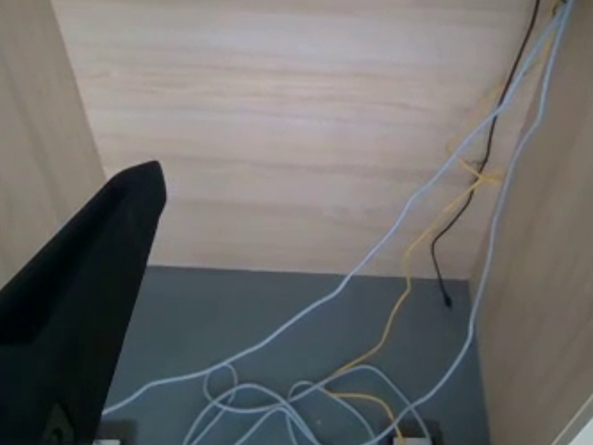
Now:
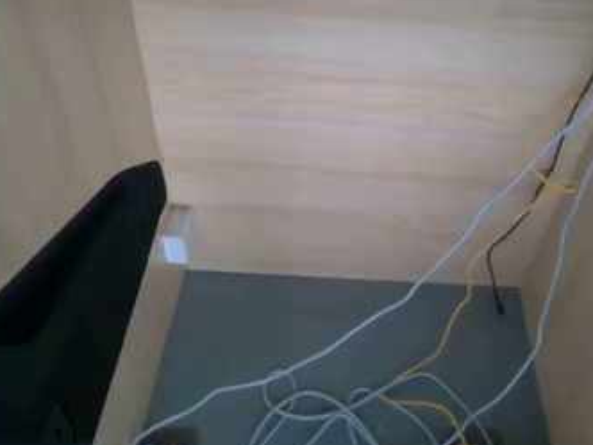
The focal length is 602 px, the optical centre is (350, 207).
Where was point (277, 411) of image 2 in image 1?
[216, 404]
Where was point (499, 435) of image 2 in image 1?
[438, 427]
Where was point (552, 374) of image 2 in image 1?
[492, 366]
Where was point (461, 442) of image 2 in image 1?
[397, 434]
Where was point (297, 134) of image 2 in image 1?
[229, 128]
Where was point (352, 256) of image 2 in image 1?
[298, 250]
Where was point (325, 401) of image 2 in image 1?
[265, 394]
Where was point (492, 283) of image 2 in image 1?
[437, 276]
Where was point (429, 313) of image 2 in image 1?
[375, 306]
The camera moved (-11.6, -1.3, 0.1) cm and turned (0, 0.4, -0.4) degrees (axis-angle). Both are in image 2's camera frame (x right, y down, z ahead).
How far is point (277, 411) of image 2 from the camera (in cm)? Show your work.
Match in image 1: (216, 404)
Lens distortion: small
Without the rotation = (216, 404) rotated by (0, -0.4, 0.4) degrees = (210, 403)
Parallax in x = 210 − 277 = -67 px
Pixels from centre = 210 − 350 = -140 px
Depth = (focal length × move right − pixels from centre × move ahead) ÷ parallax = (602 × (-11.6) − (-140) × 0.1) ÷ (-67) = (-6983.2 − (-14)) ÷ (-67) = -6969.2 ÷ (-67) = 104.0 cm
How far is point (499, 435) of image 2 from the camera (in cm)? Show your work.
Match in image 1: (438, 427)
Lens distortion: small
Without the rotation = (438, 427) rotated by (0, -0.4, 0.4) degrees = (432, 427)
Parallax in x = 432 − 499 = -67 px
Pixels from centre = 432 − 350 = 82 px
Depth = (focal length × move right − pixels from centre × move ahead) ÷ parallax = (602 × (-11.6) − 82 × 0.1) ÷ (-67) = (-6983.2 − 8.2) ÷ (-67) = -6991.4 ÷ (-67) = 104.3 cm
